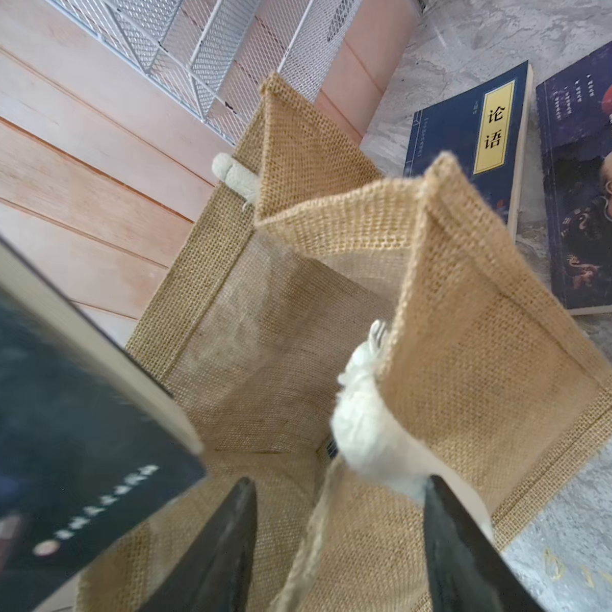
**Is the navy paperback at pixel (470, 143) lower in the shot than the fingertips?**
no

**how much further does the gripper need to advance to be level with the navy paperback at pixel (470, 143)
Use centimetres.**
33

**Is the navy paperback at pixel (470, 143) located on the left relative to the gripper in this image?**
no

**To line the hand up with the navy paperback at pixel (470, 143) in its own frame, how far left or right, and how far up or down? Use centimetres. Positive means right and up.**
[13, 7]

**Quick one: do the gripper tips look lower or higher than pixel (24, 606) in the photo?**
higher

